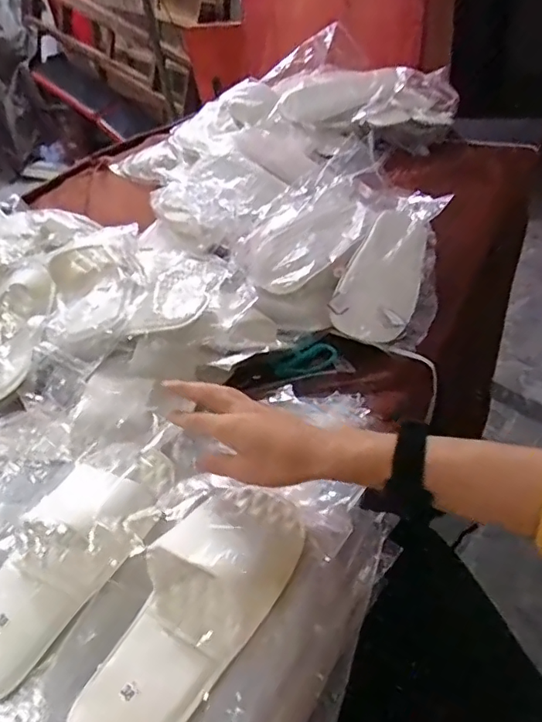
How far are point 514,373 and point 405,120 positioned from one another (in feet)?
3.155

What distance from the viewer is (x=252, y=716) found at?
1.202ft

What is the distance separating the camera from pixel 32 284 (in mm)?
667

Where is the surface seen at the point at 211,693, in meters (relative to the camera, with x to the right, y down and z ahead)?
(-0.041, 0.230, 0.369)

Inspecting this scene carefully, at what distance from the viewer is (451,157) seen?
1.150m

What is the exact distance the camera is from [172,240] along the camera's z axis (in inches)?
32.54

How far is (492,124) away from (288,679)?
114.0 cm

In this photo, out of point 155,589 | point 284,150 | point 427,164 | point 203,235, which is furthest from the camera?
point 427,164

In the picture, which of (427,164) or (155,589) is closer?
(155,589)

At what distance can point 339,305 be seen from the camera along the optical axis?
2.155ft

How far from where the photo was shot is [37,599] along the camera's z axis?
43.5 centimetres

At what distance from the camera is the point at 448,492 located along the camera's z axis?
384 millimetres

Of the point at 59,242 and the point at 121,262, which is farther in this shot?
the point at 59,242

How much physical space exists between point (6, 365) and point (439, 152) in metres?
0.947

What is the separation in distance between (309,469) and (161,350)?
0.255 m

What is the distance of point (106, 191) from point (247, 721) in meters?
1.040

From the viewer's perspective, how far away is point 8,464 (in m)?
0.548

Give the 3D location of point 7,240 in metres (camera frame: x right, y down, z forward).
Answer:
(-0.372, -0.170, 0.792)

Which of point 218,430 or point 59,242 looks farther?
point 59,242

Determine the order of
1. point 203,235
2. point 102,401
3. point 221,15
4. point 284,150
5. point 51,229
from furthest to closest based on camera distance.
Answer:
point 221,15, point 284,150, point 51,229, point 203,235, point 102,401

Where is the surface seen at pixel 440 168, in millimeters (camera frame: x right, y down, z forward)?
(353, -400, 1130)

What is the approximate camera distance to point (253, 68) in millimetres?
2495

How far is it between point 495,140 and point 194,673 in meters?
1.133
